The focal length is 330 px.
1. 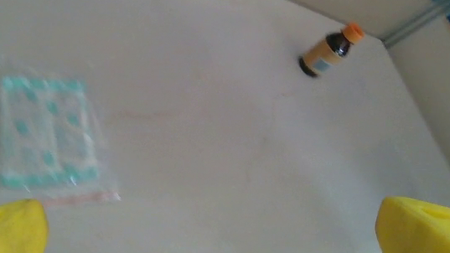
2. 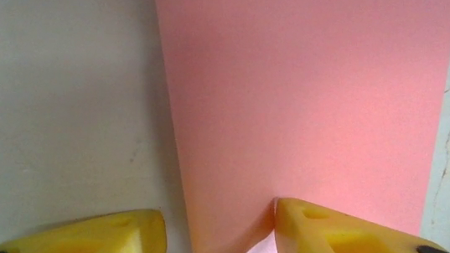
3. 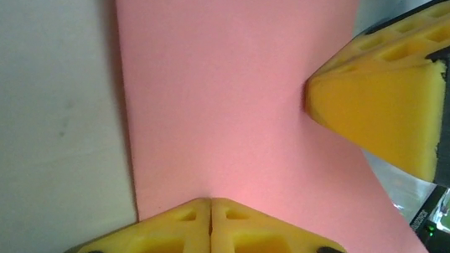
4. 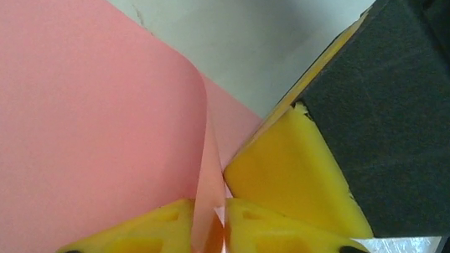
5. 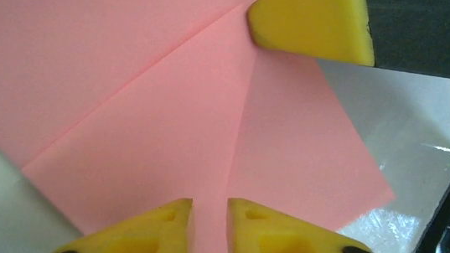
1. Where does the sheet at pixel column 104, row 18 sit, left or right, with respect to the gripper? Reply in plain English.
Relative to the end effector, the sheet at pixel column 104, row 18 falls on the left.
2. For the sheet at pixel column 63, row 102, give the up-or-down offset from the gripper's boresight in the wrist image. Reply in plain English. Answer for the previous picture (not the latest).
In the eye-in-hand camera, the up/down gap between the gripper's aim and the sheet at pixel column 63, row 102 is 2.5 cm up.
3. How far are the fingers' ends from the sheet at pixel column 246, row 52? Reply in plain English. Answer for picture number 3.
The sheet at pixel column 246, row 52 is located 4.7 cm from the end effector's fingertips.
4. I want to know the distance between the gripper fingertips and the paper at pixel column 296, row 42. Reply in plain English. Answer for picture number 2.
From the fingertips, the distance to the paper at pixel column 296, row 42 comes to 5.3 cm.
